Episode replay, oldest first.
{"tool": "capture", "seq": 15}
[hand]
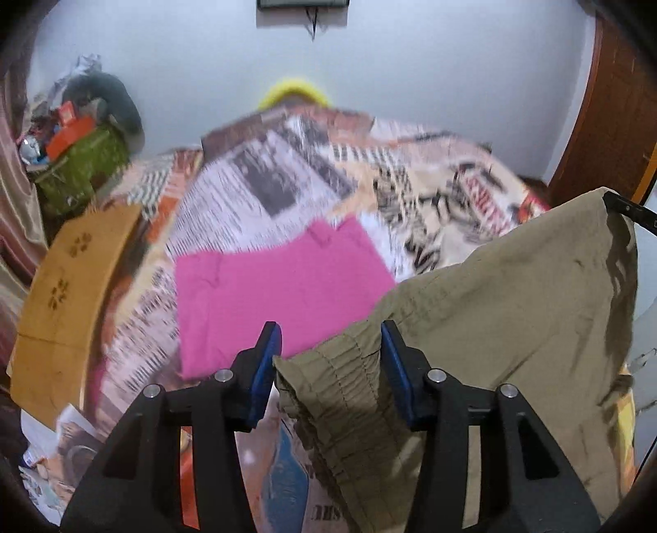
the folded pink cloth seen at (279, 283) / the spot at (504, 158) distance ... 1.98 m
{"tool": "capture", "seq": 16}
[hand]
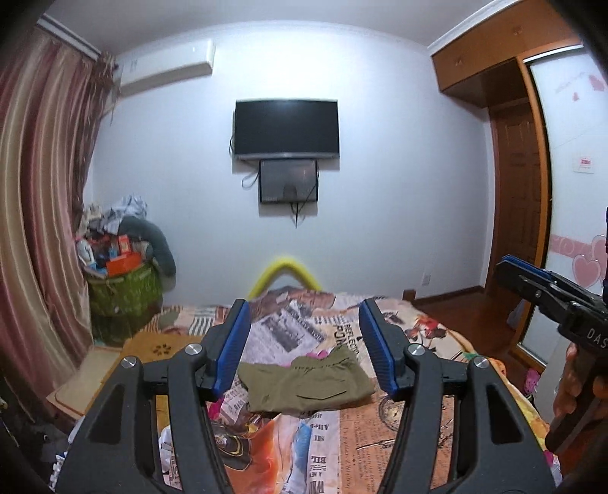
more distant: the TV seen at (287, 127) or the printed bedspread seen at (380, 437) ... the TV
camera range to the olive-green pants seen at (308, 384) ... 0.50 m
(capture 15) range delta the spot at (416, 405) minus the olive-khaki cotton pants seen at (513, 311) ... -0.07 m
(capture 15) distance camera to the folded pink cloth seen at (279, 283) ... 0.29 m
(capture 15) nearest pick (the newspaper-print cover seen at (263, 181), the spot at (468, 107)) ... the newspaper-print cover seen at (263, 181)
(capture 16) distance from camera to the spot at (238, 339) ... 0.10 m
